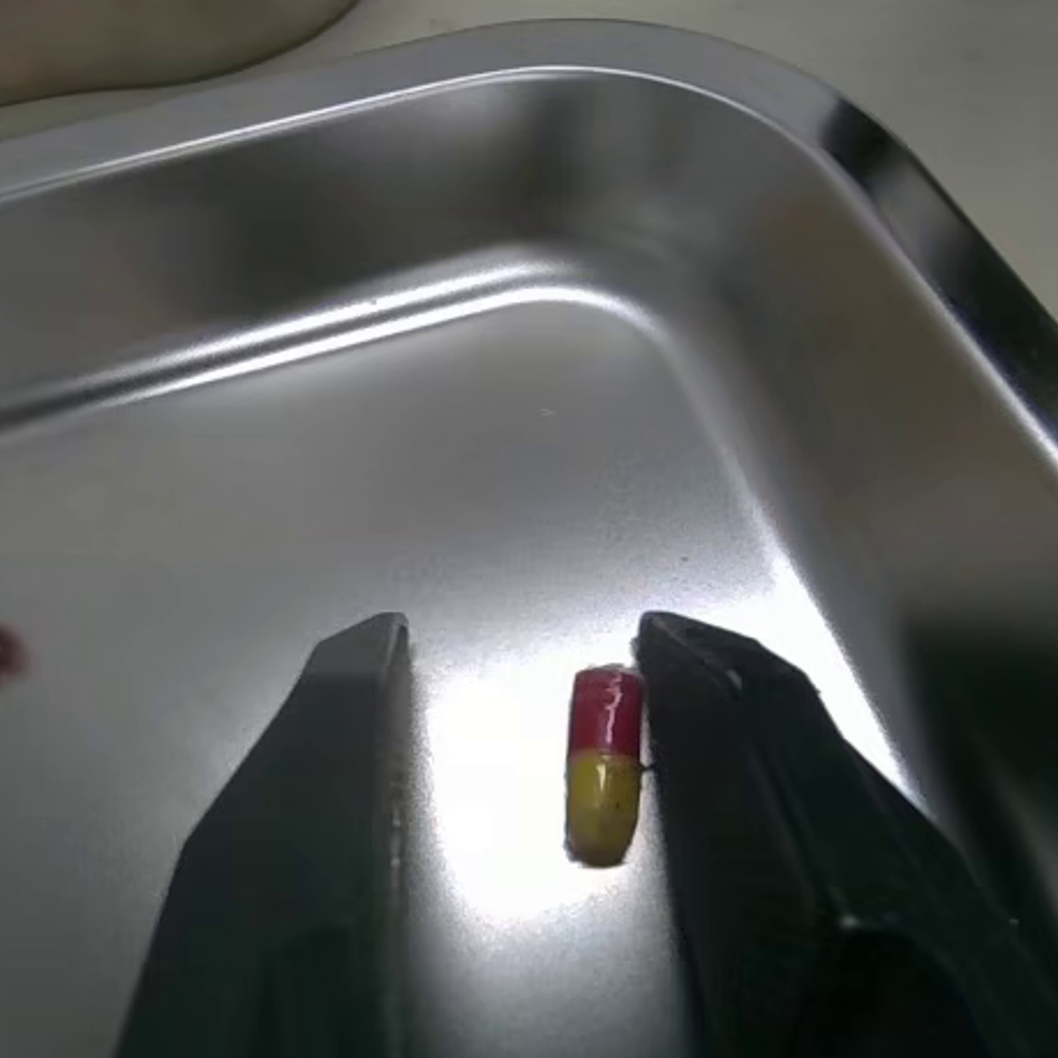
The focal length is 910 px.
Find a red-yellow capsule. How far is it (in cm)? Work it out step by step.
Pixel: (601, 775)
Opposite edges: (601, 865), (607, 666)
Size in pixels = √((607 − 601)² + (865 − 666)²) = 199 px
True size ≈ 2.1 cm
Depth = focal length × true size / size in pixels = 910 × 2.1 / 199 = 9.6 cm
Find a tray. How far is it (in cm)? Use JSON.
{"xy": [520, 336], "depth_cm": 13.1}
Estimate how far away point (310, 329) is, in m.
0.13
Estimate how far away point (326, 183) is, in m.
0.12
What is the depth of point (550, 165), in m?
0.13
